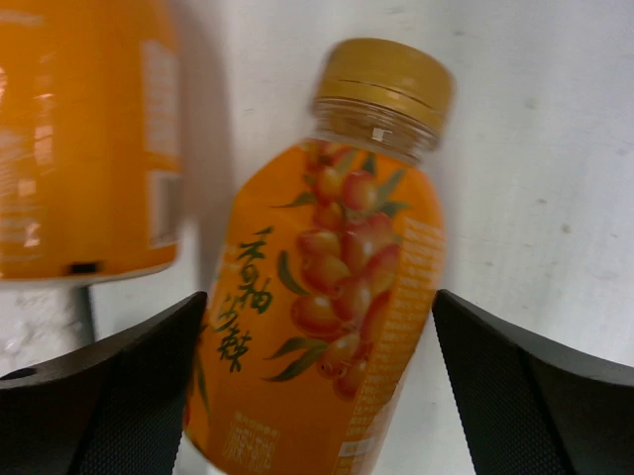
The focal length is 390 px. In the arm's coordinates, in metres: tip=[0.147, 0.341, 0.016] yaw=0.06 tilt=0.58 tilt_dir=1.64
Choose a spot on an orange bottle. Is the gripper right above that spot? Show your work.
Orange bottle: at (91, 160)
Going straight down, the gripper lands at: (321, 290)
Gap right in the picture: about -0.050 m
Gap up in the picture: about 0.053 m
Picture right, in the arm's axes = (cos(yaw), sin(yaw)) = (cos(0.06), sin(0.06)) = (0.998, 0.060)
Picture up, in the arm's axes = (-sin(yaw), cos(yaw)) = (-0.060, 0.998)
Move = gap right * picture right + gap up * picture up = -0.050 * (0.998, 0.060) + 0.053 * (-0.060, 0.998) = (-0.053, 0.050) m
Goal = tip + move = (0.147, 0.341) + (-0.053, 0.050) = (0.094, 0.391) m
Distance to move = sqrt((-0.053)^2 + 0.050^2) = 0.073 m
Lined up (within 0.02 m)? 0.073 >= 0.02, so no
